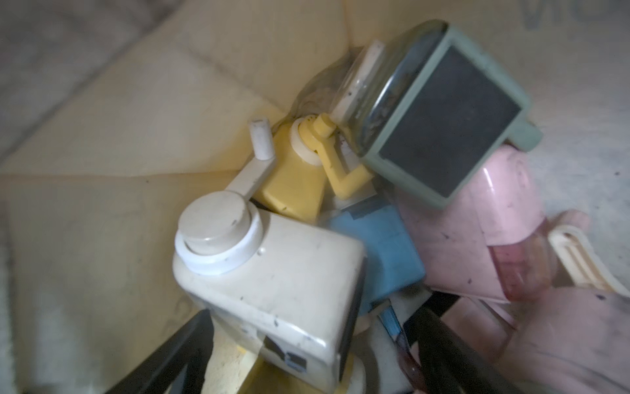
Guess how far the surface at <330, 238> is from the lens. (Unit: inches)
It's 3.7 in away.
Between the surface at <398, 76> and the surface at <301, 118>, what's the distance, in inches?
Around 2.9 in.
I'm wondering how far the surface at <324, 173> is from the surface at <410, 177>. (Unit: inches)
Just about 2.3 in.
